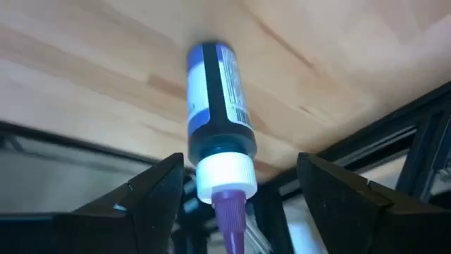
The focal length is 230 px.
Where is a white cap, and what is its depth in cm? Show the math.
Position in the image: (224, 169)
Opposite edges: (197, 180), (253, 173)
Span in the image = √((253 - 197)² + (180 - 173)²) = 56 px
Actual span ≈ 2.6 cm
Depth = focal length · actual span / span in the image = 230 · 2.6 / 56 = 10.7 cm
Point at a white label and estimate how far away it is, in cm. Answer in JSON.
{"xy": [230, 78], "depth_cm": 13.0}
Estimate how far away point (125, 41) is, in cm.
14.3
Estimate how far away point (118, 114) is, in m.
0.193
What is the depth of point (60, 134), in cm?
20.6
